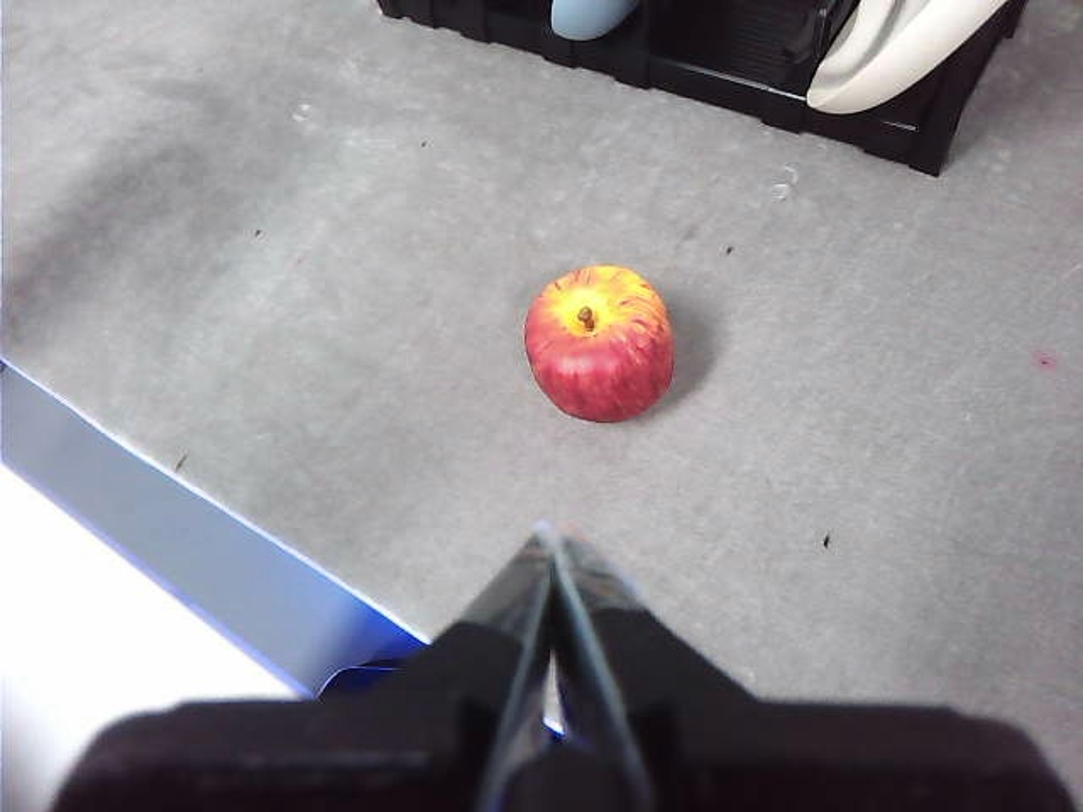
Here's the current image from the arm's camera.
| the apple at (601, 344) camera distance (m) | 0.337 |
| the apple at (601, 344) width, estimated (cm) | 6.7 |
